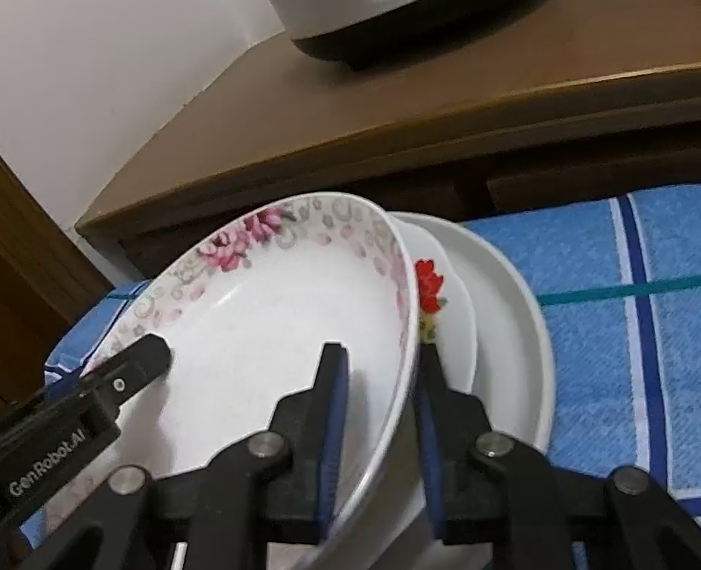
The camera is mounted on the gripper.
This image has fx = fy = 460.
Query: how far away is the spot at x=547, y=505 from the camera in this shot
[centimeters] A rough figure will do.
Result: roughly 6 cm
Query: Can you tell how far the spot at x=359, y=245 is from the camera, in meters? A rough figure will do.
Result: roughly 0.17 m
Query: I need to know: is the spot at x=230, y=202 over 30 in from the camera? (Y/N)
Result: N
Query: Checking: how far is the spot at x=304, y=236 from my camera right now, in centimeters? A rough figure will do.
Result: roughly 20 cm
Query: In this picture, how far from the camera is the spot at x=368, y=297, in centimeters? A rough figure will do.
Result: roughly 16 cm
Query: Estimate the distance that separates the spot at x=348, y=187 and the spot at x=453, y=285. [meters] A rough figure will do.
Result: roughly 0.12 m
